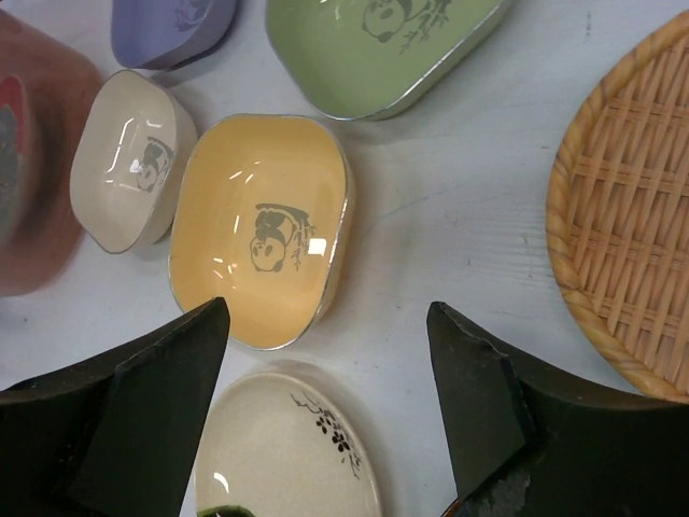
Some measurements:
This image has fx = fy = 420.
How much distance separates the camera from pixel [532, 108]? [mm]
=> It's 215 millimeters away.
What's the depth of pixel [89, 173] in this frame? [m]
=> 0.40 meters, roughly.
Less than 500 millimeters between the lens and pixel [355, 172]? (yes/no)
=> yes
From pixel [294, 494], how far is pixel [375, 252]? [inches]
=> They're about 6 inches apart.
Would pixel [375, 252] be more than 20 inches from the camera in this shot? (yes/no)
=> no
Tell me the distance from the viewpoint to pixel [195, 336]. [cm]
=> I'd estimate 12 centimeters.
